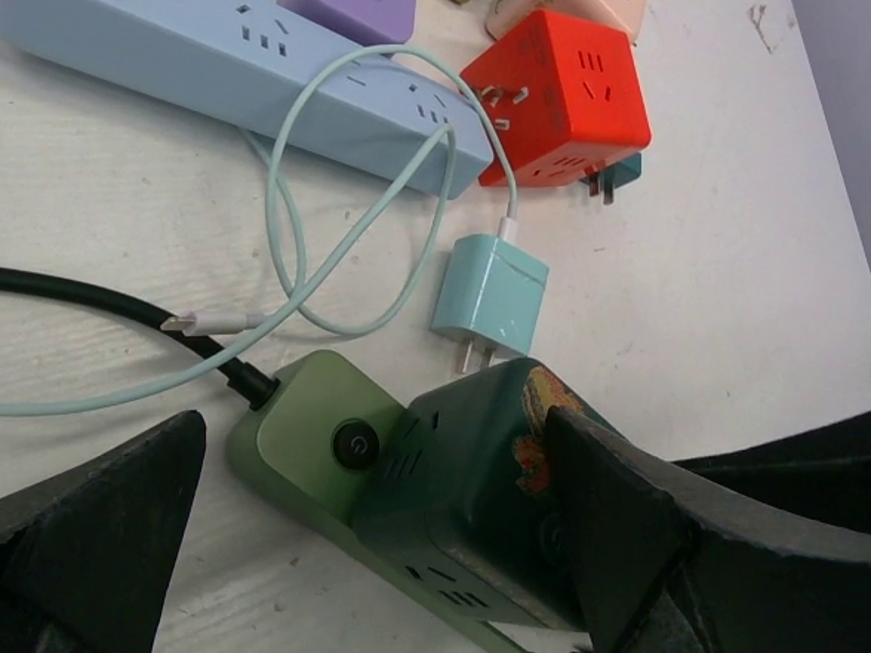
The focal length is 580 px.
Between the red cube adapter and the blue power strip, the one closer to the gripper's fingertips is the blue power strip.
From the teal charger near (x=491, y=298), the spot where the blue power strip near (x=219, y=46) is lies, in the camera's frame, 9.1 centimeters to the left, 7.4 centimeters up and 6.1 centimeters back.
